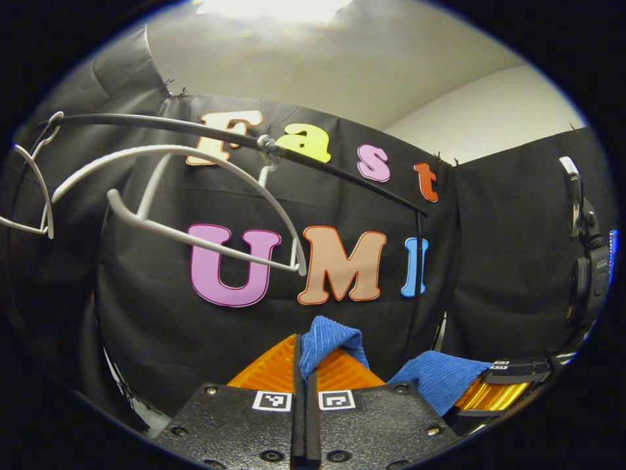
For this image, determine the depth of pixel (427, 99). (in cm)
151.4
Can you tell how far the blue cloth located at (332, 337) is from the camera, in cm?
11.9
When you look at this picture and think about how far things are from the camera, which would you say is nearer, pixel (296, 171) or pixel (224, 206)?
pixel (224, 206)
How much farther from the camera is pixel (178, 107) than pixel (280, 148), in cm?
36.3
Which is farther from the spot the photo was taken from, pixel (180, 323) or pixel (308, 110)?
pixel (308, 110)
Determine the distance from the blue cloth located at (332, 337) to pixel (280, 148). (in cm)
26.2
